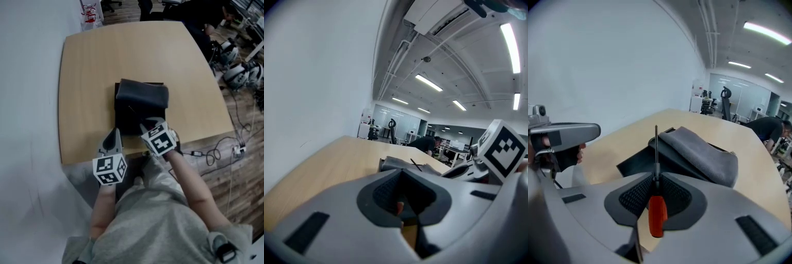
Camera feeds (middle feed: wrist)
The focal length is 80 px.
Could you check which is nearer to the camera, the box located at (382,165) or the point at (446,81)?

The box located at (382,165)

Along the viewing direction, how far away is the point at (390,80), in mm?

~2565 mm

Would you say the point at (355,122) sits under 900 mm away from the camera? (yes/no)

No

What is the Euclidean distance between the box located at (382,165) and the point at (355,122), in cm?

~159.2 cm

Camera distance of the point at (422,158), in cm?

~72.2 cm

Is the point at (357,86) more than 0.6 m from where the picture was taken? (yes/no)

Yes

